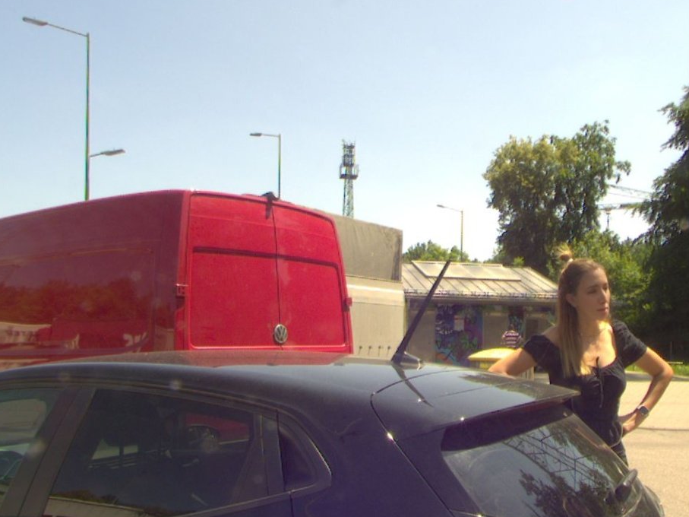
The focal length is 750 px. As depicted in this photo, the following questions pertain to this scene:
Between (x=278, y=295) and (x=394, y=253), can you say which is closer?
(x=278, y=295)

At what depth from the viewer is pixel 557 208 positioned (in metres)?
62.7

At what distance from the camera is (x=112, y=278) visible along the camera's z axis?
5.47 meters

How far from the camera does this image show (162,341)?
16.4 feet

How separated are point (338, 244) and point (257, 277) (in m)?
1.00

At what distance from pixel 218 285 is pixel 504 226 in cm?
6052

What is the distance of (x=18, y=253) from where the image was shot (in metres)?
6.38

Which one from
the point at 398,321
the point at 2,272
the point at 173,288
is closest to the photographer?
the point at 173,288

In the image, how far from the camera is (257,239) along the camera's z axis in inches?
217

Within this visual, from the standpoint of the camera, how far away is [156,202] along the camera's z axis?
17.5 ft

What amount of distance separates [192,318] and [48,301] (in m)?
1.57

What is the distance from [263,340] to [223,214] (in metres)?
0.89

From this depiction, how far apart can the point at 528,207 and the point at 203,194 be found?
2358 inches

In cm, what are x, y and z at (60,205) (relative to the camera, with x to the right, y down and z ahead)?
(-220, -38, 608)

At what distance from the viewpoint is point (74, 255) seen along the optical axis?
581 cm

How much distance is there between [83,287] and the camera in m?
5.68

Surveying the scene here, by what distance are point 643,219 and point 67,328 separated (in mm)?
52036

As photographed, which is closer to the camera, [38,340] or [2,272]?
[38,340]

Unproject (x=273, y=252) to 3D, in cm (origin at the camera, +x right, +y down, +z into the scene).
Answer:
(-52, -3, 561)

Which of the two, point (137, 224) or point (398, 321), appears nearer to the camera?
point (137, 224)

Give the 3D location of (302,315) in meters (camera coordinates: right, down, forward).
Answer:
(-0.31, 0.42, 5.73)

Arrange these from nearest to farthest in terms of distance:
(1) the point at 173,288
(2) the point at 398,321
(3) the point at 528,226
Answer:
(1) the point at 173,288 < (2) the point at 398,321 < (3) the point at 528,226

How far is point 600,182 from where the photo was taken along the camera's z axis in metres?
62.4
